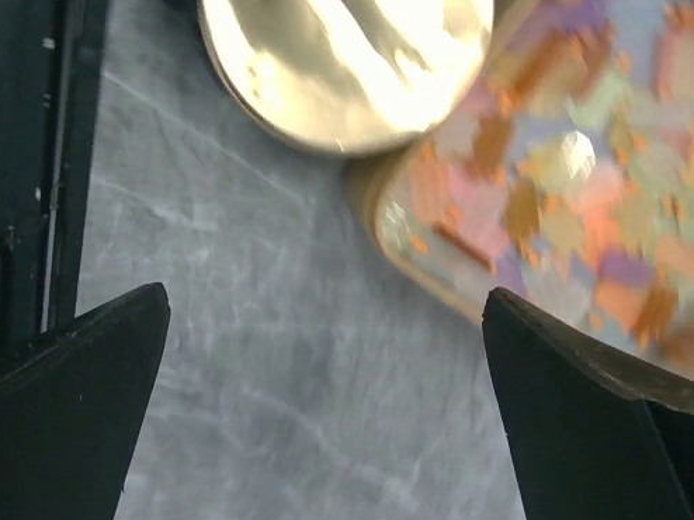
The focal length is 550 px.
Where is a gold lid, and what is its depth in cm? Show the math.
Position in the image: (347, 6)
Opposite edges: (203, 26), (490, 26)
Apparent size = 490 − 203 = 287 px
Actual size ≈ 8.2 cm
Distance from the camera = focal length × actual size ÷ apparent size = 550 × 8.2 ÷ 287 = 15.7 cm
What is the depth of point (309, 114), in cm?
15.9
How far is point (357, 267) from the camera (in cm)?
25.0
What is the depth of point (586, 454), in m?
0.09
